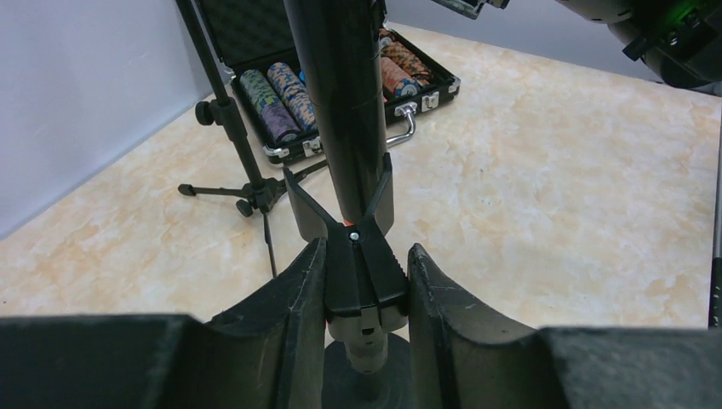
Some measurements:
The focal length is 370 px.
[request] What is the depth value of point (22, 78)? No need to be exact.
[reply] 43 centimeters.
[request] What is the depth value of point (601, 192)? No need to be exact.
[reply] 44 centimeters.
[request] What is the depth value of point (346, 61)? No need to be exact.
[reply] 15 centimeters.
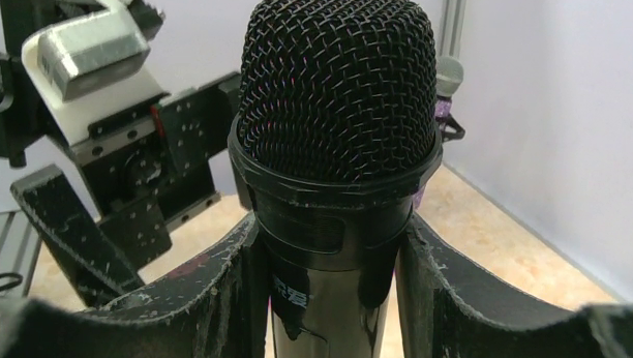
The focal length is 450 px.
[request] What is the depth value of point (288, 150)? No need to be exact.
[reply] 10 centimeters.
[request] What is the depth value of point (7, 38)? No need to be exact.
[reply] 30 centimeters.
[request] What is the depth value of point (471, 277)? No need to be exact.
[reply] 9 centimeters.
